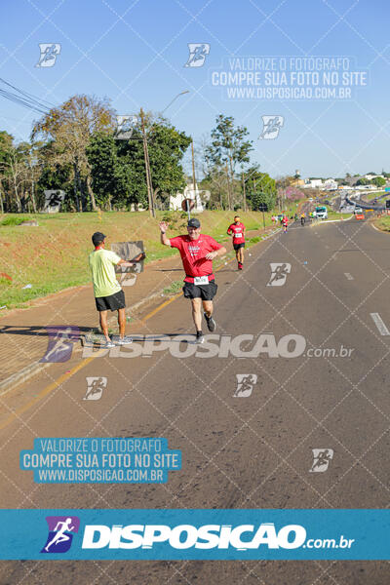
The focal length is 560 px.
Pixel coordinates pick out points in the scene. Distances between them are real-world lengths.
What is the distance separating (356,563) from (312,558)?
257 millimetres

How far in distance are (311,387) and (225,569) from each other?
3.42m

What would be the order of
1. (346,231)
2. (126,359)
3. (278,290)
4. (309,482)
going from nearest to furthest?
(309,482) < (126,359) < (278,290) < (346,231)

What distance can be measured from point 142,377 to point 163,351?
1414mm

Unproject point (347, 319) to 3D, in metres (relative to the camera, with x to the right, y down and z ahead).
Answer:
(2.81, 0.49, 10.37)

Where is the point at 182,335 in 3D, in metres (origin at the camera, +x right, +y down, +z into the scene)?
(-0.21, 0.75, 9.80)

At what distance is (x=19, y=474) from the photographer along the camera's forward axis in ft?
15.6

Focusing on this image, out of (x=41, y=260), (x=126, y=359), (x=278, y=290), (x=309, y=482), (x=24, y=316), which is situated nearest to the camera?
(x=309, y=482)

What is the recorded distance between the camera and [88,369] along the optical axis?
8.09 meters

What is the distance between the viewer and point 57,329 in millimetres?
10766

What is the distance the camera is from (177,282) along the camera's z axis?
667 inches

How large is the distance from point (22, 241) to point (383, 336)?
17974mm

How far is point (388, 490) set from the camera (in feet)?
13.2

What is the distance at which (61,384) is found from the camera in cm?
738

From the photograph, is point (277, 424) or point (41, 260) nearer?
point (277, 424)

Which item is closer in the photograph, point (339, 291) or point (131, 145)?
point (339, 291)

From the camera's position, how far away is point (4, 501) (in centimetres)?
426

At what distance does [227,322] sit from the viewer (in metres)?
10.9

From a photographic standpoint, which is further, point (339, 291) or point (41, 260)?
point (41, 260)

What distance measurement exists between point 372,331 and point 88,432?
212 inches

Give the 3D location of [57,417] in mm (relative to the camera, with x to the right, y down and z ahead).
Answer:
(-1482, 1346, 6059)

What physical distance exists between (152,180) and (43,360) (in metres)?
46.2

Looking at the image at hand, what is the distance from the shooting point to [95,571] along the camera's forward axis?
133 inches
